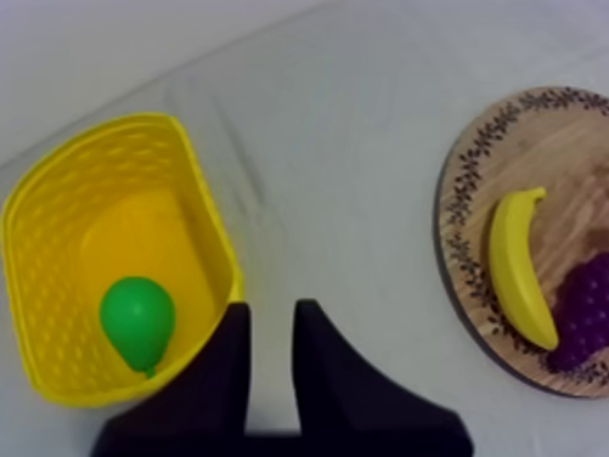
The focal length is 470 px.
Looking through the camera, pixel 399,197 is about 0.451 m away.
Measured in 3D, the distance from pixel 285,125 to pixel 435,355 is 0.278 m.
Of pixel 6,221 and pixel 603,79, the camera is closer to pixel 6,221.
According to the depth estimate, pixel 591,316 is 0.345 m from the camera.
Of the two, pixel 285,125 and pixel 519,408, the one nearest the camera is pixel 519,408.
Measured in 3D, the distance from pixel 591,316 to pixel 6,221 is 0.513 m.
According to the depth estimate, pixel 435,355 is 0.394 m from the camera.
